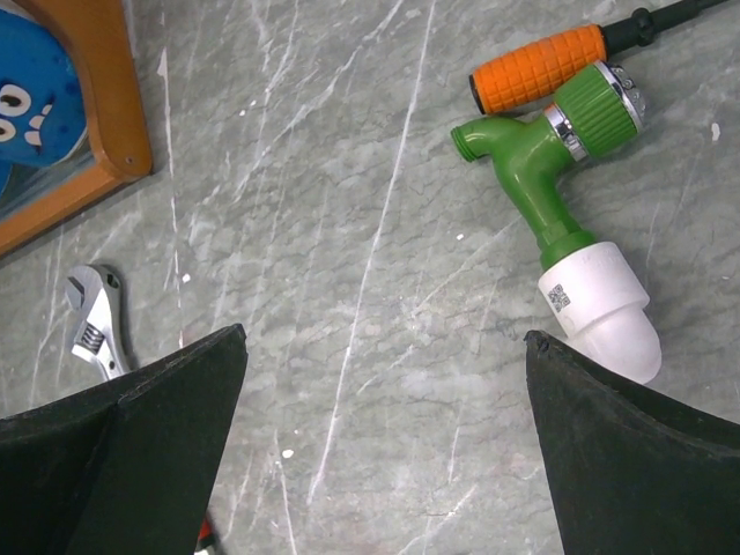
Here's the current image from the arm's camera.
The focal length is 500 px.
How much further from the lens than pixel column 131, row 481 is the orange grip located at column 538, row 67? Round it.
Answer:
The orange grip located at column 538, row 67 sits 14 cm further back.
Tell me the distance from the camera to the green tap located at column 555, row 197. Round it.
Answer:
Looks like 23 cm.
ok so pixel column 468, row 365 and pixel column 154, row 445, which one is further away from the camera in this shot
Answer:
Pixel column 468, row 365 is the more distant one.
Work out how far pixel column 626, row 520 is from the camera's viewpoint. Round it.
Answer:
8 cm or so.
